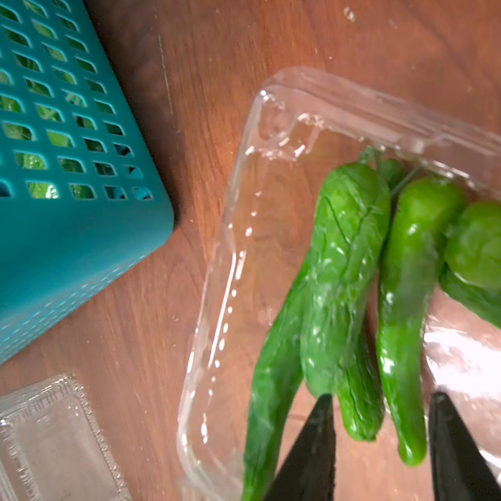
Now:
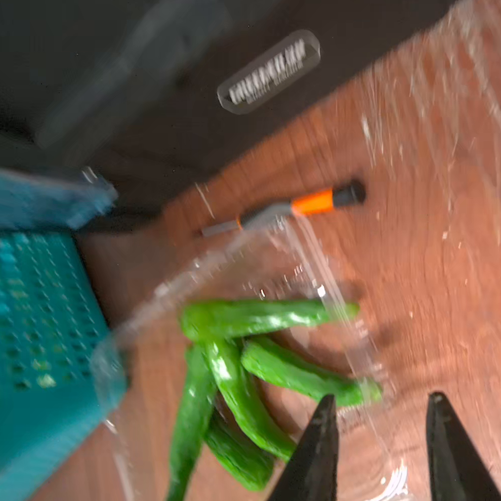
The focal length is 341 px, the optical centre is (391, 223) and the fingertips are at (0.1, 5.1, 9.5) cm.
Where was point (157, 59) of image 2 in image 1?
out of view
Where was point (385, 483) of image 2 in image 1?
out of view
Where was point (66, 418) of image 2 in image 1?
[86, 259]
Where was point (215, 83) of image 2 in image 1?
out of view
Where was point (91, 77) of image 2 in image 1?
out of view
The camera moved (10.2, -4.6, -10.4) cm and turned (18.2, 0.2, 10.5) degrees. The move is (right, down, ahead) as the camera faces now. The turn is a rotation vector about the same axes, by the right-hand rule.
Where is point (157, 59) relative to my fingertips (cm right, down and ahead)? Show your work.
Same point in image 1: out of view, so can't triangulate
Estimated depth ≈ 13.8 cm
Right of the camera ≈ -9.5 cm
Down from the camera ≈ -6.2 cm
From the fingertips = (right, down, depth) - fingertips = (-9.5, -6.2, 13.8) - (0.1, 5.1, 9.5) = (-9.6, -11.3, 4.3) cm
If I closed now, would that point be between the fingertips? no
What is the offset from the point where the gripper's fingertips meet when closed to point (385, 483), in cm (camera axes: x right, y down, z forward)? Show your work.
Same point in image 1: out of view, so can't triangulate
Estimated depth ≈ 19.6 cm
Right of the camera ≈ -0.3 cm
Down from the camera ≈ 13.9 cm
From the fingertips = (right, down, depth) - fingertips = (-0.3, 13.9, 19.6) - (0.1, 5.1, 9.5) = (-0.4, 8.8, 10.1) cm
If I closed now, would that point be between the fingertips? no
